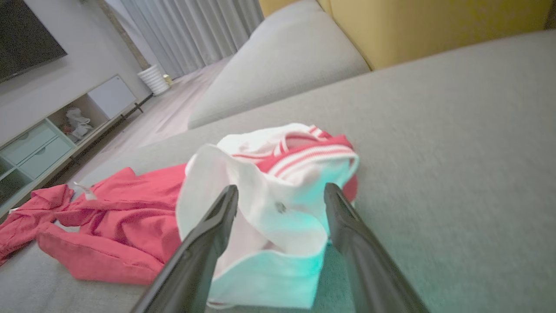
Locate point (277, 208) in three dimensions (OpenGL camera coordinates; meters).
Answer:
(0.000, -0.020, -0.120)

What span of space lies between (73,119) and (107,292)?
2806mm

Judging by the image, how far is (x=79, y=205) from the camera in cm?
28.5

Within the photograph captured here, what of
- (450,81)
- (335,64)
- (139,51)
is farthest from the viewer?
(139,51)

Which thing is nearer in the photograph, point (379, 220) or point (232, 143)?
point (379, 220)

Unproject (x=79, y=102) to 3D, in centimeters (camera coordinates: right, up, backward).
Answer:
(-207.5, 74.3, -214.8)

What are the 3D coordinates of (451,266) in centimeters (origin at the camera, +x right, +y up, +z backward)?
(10.4, -5.6, -12.4)

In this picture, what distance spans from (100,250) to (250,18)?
384.5 centimetres

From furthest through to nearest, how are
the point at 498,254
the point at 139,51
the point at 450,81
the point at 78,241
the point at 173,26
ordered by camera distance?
the point at 173,26, the point at 139,51, the point at 450,81, the point at 78,241, the point at 498,254

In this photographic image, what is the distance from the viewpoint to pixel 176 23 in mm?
3296

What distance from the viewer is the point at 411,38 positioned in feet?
1.363

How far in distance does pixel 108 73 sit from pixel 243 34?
199.0 centimetres

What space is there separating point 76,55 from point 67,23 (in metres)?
0.381

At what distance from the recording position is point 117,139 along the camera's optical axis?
7.234 ft

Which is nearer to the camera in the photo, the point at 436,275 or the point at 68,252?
the point at 436,275

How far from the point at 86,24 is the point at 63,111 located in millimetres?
1298

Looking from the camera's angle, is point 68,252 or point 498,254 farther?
point 68,252

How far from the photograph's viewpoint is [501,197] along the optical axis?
0.454ft

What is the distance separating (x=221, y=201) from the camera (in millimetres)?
97

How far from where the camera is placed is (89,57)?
8.152ft

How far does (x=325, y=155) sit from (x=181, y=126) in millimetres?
1846

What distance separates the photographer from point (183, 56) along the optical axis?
11.862ft

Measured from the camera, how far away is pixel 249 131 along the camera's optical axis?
0.329 meters
